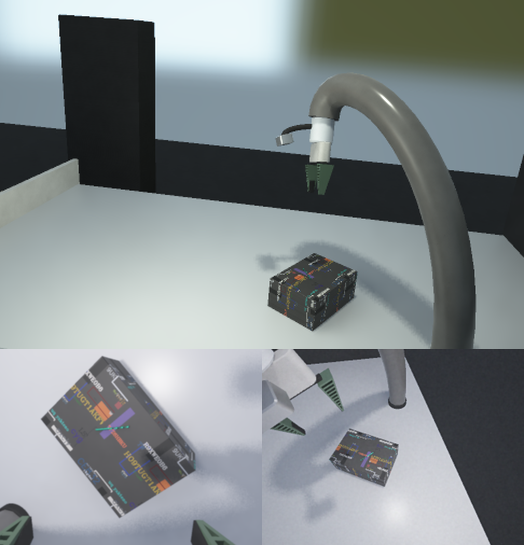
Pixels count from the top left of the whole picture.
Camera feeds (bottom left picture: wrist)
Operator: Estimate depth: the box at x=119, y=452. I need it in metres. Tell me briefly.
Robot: 0.332 m from the camera.
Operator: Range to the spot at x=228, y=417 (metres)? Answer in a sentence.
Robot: It's about 0.364 m away.
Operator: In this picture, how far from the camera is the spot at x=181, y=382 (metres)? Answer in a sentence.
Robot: That's 0.365 m.
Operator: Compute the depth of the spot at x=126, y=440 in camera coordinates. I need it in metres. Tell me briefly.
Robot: Around 0.325 m.
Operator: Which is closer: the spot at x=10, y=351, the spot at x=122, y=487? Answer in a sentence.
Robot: The spot at x=122, y=487 is closest.
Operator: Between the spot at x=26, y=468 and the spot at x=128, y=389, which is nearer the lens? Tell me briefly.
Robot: The spot at x=128, y=389, by the look of it.
